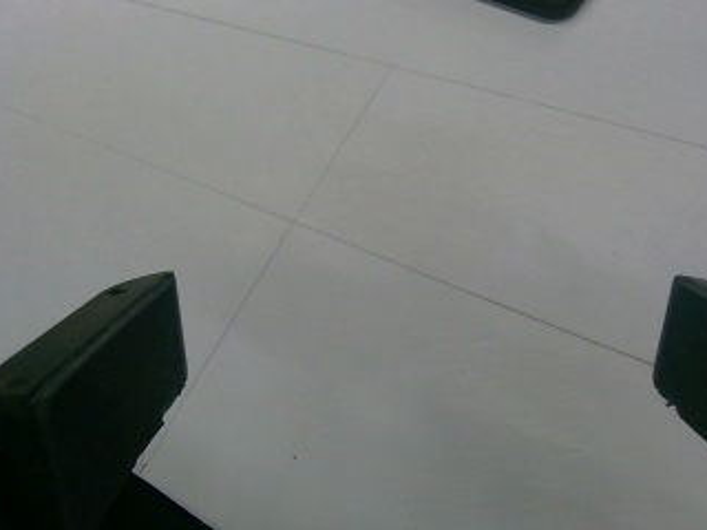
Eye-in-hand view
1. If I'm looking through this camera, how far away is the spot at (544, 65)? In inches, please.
It's about 8.4 in away.
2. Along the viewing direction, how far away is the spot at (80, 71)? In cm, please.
Estimated at 26.9 cm.
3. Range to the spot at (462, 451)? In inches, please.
About 6.1 in from the camera.
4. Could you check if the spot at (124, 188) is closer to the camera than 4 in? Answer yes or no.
no
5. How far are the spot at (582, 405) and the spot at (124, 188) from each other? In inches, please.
8.4 in
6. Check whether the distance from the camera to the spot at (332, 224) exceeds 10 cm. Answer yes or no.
yes
